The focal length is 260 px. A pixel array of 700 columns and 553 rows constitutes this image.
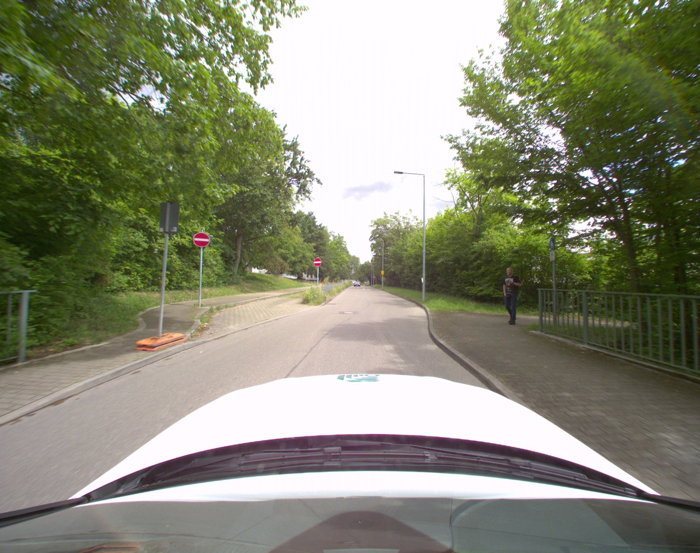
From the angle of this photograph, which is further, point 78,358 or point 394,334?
point 394,334

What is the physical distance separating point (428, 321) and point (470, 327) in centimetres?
166

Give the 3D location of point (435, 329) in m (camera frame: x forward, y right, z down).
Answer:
(7.22, 2.22, 1.48)

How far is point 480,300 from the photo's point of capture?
14424mm

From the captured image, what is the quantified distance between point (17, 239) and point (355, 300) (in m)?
15.7

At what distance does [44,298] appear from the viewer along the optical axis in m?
4.64

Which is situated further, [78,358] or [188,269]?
[188,269]

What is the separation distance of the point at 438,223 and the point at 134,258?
19576 millimetres

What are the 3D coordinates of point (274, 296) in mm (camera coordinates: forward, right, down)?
(19067, -5847, 1554)

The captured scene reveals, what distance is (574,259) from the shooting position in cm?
1194

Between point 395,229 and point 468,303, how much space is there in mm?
36692

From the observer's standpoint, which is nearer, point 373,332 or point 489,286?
point 373,332

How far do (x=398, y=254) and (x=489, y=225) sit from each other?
68.6ft

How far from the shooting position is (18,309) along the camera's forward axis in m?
4.43

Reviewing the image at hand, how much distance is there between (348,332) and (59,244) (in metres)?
6.66

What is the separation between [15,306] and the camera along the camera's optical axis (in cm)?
432

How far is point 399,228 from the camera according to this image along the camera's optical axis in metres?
43.6

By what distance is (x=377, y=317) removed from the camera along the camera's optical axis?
10338mm

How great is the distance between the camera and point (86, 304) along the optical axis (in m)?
5.51

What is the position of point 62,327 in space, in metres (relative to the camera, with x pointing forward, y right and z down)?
(5.27, -5.88, 1.05)

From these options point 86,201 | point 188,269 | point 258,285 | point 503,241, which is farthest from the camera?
point 258,285

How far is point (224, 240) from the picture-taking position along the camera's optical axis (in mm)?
23109

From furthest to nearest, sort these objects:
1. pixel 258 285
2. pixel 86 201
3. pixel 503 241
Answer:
pixel 258 285 > pixel 503 241 > pixel 86 201
